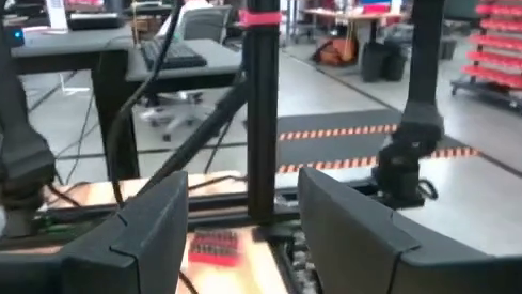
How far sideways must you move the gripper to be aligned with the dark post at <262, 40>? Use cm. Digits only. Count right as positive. 4.8
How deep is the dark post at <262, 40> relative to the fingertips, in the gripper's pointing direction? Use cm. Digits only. 36.0
